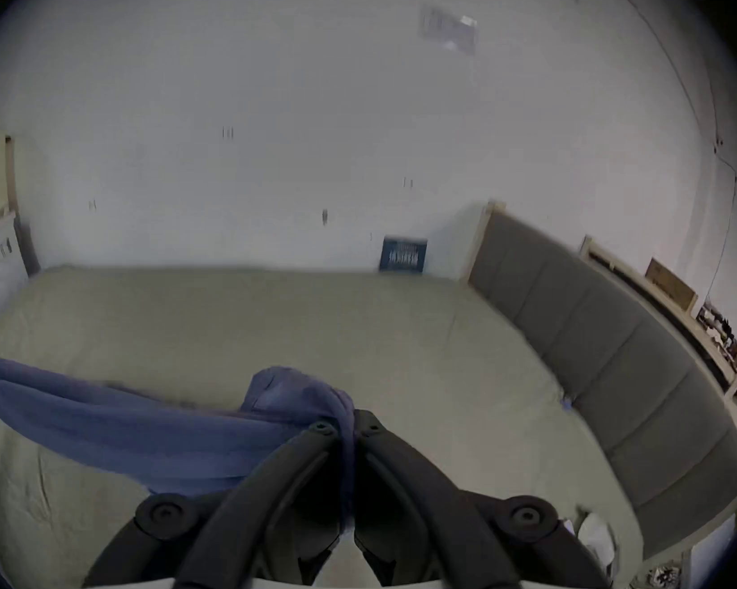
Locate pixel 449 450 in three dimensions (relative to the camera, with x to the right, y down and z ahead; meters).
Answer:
(0.129, 0.238, 0.334)

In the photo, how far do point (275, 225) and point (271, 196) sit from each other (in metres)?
0.097

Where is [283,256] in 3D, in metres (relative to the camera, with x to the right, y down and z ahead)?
(-0.280, -0.129, 0.809)

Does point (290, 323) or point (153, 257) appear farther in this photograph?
point (153, 257)

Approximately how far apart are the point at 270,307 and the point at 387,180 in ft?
1.778

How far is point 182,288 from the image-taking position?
536mm

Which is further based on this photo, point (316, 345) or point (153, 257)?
point (153, 257)

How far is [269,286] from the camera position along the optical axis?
624 millimetres

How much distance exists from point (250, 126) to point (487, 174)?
828mm

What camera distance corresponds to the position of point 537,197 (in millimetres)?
925

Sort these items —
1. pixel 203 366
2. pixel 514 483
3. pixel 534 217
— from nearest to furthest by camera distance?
pixel 514 483 < pixel 203 366 < pixel 534 217

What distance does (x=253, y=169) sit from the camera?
0.662m

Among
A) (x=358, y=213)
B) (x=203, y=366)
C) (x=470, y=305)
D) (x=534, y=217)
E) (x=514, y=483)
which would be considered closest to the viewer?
(x=514, y=483)

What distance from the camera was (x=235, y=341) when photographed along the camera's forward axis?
44.1 cm

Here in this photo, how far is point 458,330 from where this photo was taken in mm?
591

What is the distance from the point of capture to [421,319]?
2.008 feet

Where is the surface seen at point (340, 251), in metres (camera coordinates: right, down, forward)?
(-0.094, -0.147, 0.852)

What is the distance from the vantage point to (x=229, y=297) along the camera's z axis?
54.9cm

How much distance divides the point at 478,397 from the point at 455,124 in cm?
82.6

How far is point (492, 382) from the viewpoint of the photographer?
456 mm

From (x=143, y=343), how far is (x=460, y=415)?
2.021 ft

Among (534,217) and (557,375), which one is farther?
(534,217)

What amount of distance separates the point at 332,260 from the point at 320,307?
0.990ft
